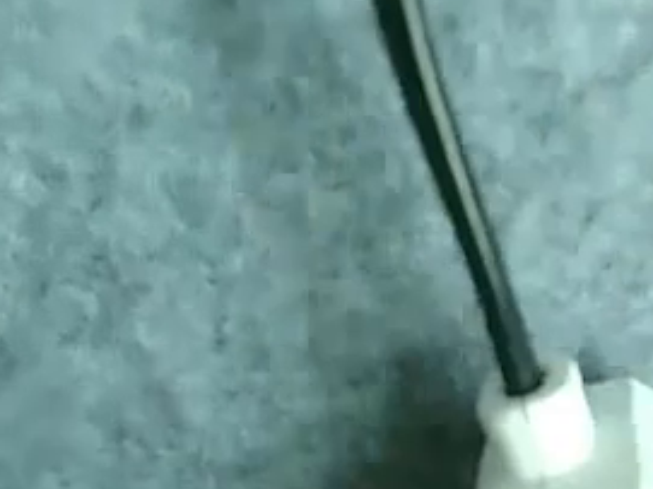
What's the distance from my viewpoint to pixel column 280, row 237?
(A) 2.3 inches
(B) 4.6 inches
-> B
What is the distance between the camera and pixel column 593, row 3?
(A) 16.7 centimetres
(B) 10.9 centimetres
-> B
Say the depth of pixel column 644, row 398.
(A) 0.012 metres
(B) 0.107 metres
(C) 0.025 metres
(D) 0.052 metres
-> B
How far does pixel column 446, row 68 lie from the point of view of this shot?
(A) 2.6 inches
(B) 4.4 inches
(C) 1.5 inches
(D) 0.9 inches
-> B
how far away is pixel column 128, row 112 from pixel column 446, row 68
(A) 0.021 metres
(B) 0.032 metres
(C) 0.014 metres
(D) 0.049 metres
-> B
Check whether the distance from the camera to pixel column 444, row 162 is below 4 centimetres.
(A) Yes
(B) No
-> B
